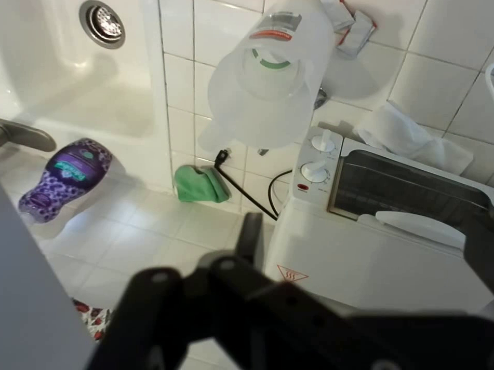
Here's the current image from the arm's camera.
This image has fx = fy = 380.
Looking through the camera, the green cloth is about eighty-four centimetres away.
To fit around the green cloth, the fingers should spread thirteen centimetres.
Of the toaster oven and the sink, the one with the larger depth is the sink.
The straight-line distance between the toaster oven at (371, 250) and the green cloth at (197, 184) is forty-four centimetres.
